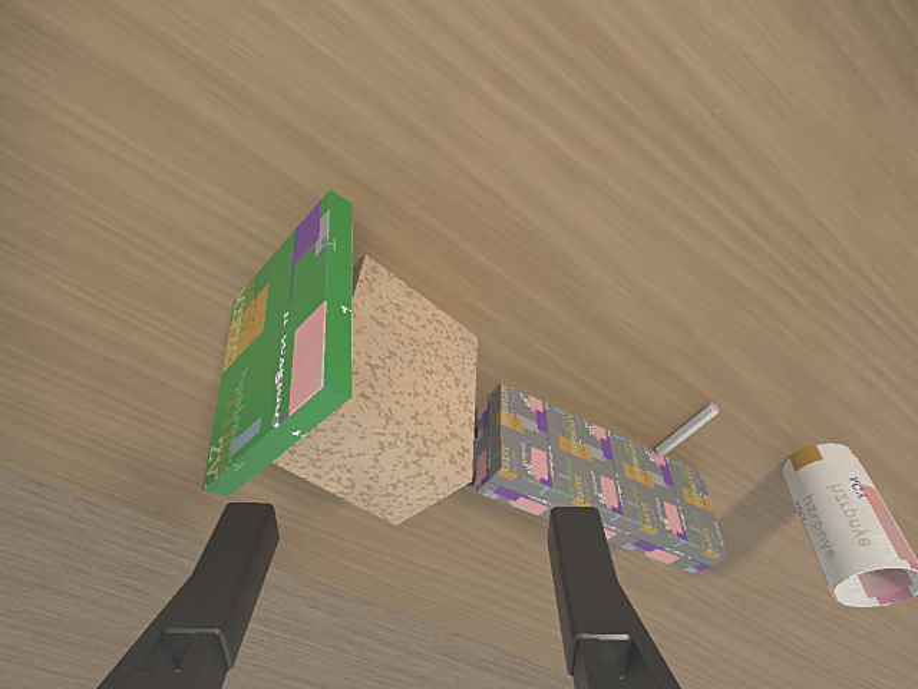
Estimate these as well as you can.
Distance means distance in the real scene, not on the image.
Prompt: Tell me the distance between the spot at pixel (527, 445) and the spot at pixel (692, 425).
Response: 116 mm

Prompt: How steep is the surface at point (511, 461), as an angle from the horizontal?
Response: 90 deg

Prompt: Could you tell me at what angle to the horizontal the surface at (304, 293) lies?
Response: 77 deg

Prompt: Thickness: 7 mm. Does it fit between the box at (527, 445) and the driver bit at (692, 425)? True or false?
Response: false

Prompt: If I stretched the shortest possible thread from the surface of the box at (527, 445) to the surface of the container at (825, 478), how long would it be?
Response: 53 mm

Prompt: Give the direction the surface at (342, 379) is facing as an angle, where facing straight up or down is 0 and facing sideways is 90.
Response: 90 deg

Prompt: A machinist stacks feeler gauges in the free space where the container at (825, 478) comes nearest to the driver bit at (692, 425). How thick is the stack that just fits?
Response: 77 mm

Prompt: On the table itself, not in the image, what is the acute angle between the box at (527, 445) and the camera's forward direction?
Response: 63 deg

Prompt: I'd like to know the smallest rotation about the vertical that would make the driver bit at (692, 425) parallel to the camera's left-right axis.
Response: 62 deg

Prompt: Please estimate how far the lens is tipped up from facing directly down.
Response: 42 deg

